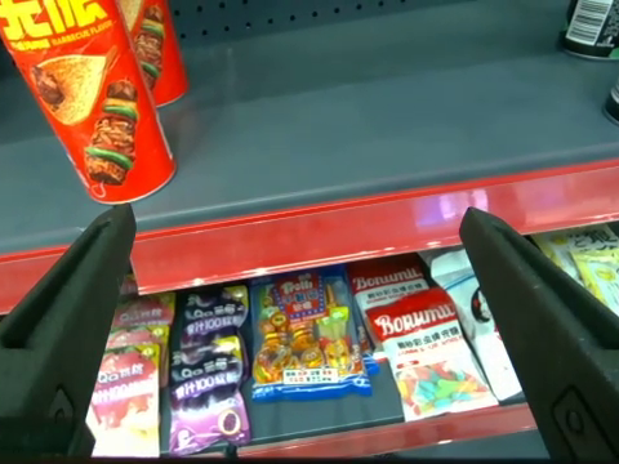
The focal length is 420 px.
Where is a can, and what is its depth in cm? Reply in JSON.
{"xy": [65, 38], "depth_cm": 20.6}
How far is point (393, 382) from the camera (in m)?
0.57
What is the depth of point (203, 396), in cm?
57.1
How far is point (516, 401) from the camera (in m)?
0.55
